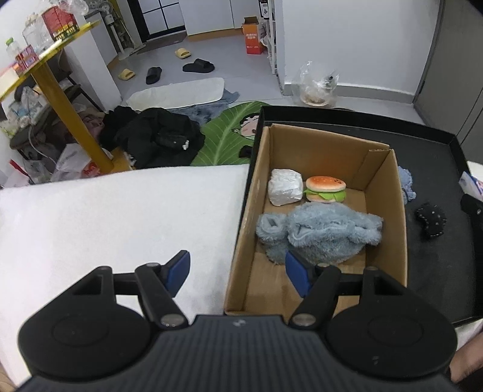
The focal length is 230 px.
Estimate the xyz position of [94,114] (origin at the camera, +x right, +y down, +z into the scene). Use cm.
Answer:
(-83.8, -50.4, 103.7)

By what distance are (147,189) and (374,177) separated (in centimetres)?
31.6

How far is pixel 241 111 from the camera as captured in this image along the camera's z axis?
104.2cm

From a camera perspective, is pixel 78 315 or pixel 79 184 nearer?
pixel 78 315

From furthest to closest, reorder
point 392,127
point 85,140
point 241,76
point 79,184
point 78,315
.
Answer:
point 241,76 > point 85,140 > point 79,184 > point 392,127 > point 78,315

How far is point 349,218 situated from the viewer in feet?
0.60

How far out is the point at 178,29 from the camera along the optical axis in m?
1.94

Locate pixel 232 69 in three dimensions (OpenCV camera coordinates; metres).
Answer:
(-0.038, -0.859, 1.286)

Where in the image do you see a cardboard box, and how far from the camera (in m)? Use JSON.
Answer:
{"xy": [257, 193], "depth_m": 0.201}

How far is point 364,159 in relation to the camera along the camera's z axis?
22.3cm

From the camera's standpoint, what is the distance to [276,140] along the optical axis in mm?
237

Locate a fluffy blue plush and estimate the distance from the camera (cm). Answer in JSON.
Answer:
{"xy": [320, 232], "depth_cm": 18.0}

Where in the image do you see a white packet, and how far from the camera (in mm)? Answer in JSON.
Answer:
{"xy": [285, 187], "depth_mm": 254}

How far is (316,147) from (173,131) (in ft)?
2.40

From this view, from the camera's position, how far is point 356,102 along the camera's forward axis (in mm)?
1024

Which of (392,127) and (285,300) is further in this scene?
(392,127)

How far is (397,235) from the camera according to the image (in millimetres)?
164

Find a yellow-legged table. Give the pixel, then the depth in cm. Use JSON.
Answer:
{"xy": [60, 99], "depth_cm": 55.2}

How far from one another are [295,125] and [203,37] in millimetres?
2008

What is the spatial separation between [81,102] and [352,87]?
153.6 cm

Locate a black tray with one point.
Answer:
(438, 187)

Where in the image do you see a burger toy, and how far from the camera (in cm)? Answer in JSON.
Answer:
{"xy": [326, 189], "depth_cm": 22.9}

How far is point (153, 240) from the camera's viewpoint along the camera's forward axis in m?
0.28
